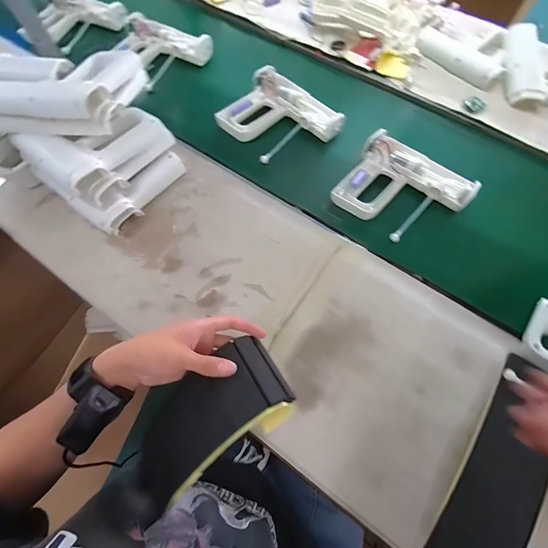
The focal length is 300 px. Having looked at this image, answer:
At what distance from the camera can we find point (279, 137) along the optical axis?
636 millimetres

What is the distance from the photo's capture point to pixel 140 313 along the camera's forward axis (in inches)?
19.57

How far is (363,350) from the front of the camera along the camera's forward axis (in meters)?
0.463

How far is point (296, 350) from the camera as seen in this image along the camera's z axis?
1.530ft

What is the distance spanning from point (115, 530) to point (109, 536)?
0.018 m

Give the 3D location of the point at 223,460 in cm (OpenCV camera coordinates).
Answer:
(-8.9, 32.6, 52.9)

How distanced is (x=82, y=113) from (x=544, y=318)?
0.728m

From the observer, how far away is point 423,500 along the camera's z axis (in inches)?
15.16

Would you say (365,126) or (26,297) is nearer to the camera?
(365,126)

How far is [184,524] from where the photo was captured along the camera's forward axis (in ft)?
1.096

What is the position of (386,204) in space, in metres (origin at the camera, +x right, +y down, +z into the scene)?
(0.210, -0.130, 0.565)

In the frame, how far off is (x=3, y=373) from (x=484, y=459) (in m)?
1.462

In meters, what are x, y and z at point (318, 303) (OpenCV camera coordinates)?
(0.073, 0.048, 0.492)

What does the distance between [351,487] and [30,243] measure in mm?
658

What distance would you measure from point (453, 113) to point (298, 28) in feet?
1.428

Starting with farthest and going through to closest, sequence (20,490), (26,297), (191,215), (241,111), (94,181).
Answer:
(26,297) > (241,111) > (191,215) > (94,181) > (20,490)

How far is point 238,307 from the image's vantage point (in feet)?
1.630

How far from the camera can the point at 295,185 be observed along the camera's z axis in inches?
24.37

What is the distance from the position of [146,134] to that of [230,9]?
57.5cm

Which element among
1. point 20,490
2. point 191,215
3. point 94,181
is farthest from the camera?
point 191,215

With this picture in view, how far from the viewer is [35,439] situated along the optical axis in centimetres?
33.8

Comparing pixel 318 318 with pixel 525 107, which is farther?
pixel 525 107

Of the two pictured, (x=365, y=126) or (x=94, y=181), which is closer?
(x=94, y=181)
